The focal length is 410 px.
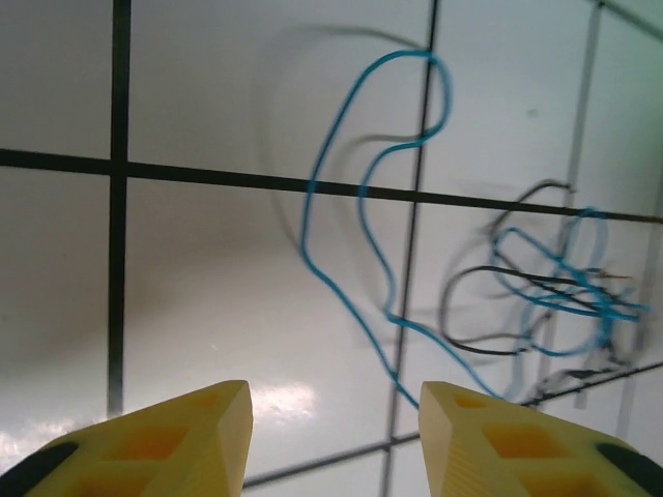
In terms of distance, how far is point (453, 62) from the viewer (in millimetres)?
153

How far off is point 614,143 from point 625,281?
8.4cm

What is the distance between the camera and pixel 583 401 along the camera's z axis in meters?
0.239

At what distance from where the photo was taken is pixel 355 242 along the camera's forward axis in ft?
0.471

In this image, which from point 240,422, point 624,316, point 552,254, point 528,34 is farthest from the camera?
point 624,316

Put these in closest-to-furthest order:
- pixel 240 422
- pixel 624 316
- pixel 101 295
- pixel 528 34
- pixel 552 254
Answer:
pixel 240 422 → pixel 101 295 → pixel 528 34 → pixel 552 254 → pixel 624 316

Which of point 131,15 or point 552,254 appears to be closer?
point 131,15

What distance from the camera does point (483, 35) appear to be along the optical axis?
0.159m

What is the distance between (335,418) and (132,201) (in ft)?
0.334

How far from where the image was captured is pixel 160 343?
0.116 meters

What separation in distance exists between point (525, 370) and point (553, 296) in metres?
0.040

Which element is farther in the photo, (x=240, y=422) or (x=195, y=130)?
(x=195, y=130)

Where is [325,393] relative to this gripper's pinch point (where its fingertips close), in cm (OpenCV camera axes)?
(-0.3, 1.7, 5.3)

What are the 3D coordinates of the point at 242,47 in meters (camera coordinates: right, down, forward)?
(-0.024, -0.058, 0.115)

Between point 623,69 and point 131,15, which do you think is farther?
point 623,69

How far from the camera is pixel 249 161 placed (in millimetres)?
121

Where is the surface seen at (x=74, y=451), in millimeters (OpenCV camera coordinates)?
(-40, 31, 63)

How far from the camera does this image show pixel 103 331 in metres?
0.108

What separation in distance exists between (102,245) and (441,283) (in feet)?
0.401

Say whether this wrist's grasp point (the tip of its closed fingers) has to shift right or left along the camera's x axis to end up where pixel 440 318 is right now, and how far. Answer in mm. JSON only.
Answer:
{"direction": "right", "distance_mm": 45}

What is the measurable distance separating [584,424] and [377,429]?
16.1cm

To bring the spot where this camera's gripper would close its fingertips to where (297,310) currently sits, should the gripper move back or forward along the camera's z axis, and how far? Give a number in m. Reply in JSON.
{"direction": "forward", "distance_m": 0.042}

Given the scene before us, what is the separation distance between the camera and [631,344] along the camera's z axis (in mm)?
258

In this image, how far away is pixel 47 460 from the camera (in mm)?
61

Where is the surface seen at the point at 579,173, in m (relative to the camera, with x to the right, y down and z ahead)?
(0.125, -0.039, 0.204)

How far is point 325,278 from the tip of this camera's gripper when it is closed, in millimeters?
52

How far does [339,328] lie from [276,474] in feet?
0.180
